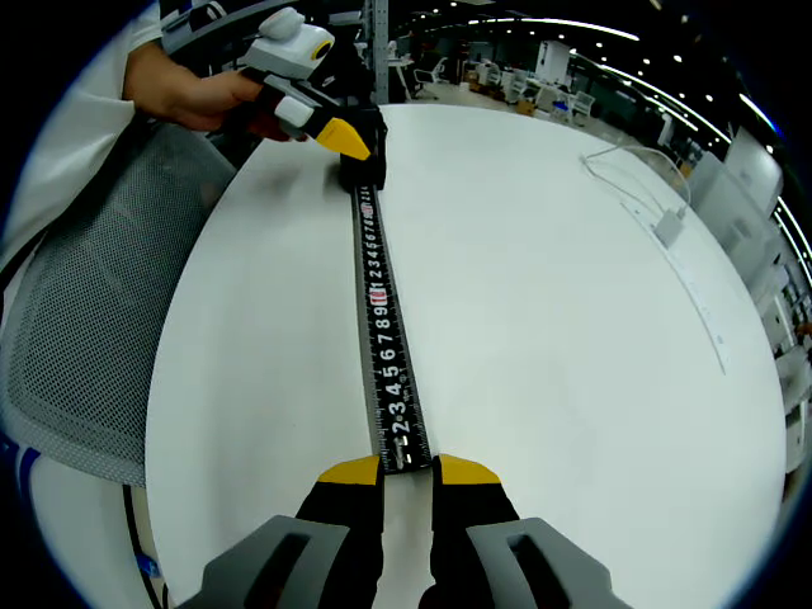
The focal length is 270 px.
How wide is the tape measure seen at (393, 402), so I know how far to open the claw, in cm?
Roughly 2.4 centimeters
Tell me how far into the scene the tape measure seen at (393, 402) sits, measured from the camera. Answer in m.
Roughly 0.126 meters
